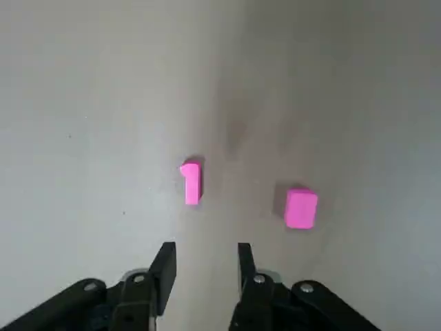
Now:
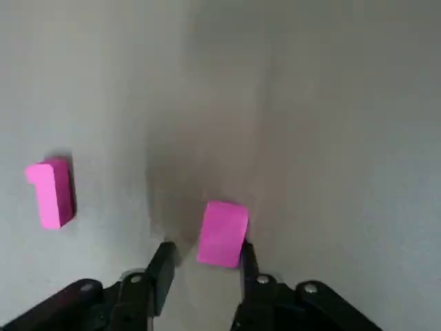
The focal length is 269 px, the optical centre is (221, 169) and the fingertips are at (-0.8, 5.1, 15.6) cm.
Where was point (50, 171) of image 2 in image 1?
[196, 168]
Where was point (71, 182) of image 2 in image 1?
[202, 175]
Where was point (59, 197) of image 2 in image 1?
[198, 184]
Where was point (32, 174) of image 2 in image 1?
[184, 170]
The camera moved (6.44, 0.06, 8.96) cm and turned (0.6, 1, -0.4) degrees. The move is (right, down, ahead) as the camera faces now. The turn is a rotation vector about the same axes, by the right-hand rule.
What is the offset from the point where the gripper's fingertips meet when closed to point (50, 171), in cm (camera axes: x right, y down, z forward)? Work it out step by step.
Match in image 1: (196, 168)
Lens distortion: small
With the camera's turn undone = (196, 168) rotated by (-0.6, -1, 0.4) degrees = (191, 171)
Disparity in x = 191 - 50 = 141 px
Pixels from centre = 191 - 221 = -30 px
Depth = (focal length * move right - pixels from centre * move ahead) / disparity = (269 * 6.44 - (-30) * 8.96) / 141 = (1732.36 - (-268.8)) / 141 = 2001.16 / 141 = 14.2 cm
Right of the camera ≈ -9.2 cm
Down from the camera ≈ 0.1 cm
Offset = (right, down, depth) - fingertips = (-9.2, 0.1, 14.2) - (-0.8, 5.1, 15.6) = (-8.4, -5.0, -1.4) cm
Between the fingers? no
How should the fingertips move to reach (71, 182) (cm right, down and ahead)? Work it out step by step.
Match in image 1: (202, 175)
Lens distortion: small
With the camera's turn undone = (202, 175) rotated by (-0.6, -1, 0.4) degrees = (197, 178)
Disparity in x = 197 - 71 = 126 px
Pixels from centre = 197 - 221 = -24 px
Depth = (focal length * move right - pixels from centre * move ahead) / disparity = (269 * 6.44 - (-24) * 8.96) / 126 = (1732.36 - (-215.04)) / 126 = 1947.4 / 126 = 15.5 cm
Right of the camera = (x - centre x) * depth / focal length = (71 - 221) * 15.5 / 269 = -8.6 cm
Down from the camera = (y - centre y) * depth / focal length = (182 - 169) * 15.5 / 269 = 0.7 cm
Offset = (right, down, depth) - fingertips = (-8.6, 0.7, 15.5) - (-0.8, 5.1, 15.6) = (-7.8, -4.4, -0.1) cm
Between the fingers? no
